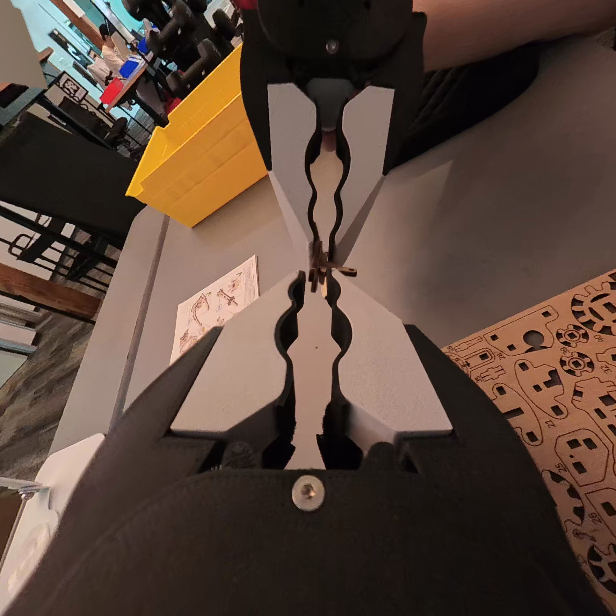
Q1. At what distance from the camera does the surface at (360,93) appear, in cm? Just the number.
A1. 13.7

Q2. Between the surface at (433,44) and the surface at (540,239), what's closest to the camera?
A2. surface at (540,239)

Q3. Could you estimate how far the surface at (154,119) is from the camera, in cm? Just the number.
A3. 362.9

Q4. Say how much deeper the surface at (512,145) sits than the surface at (491,381). I need it in cm. Just the number.
A4. 5.4

